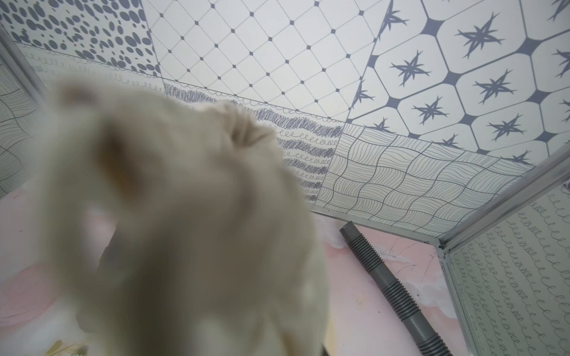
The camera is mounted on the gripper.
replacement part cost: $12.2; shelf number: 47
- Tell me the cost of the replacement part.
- The replacement part costs $12.2.
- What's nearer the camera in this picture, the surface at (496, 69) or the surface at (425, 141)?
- The surface at (496, 69).
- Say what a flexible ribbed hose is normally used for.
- carrying air or water
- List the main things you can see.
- blurry beige object, ribbed tube, patterned panels, pink surface
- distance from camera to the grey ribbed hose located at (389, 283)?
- 43.1 centimeters.
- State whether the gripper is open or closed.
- can't tell; gripper not clearly visible
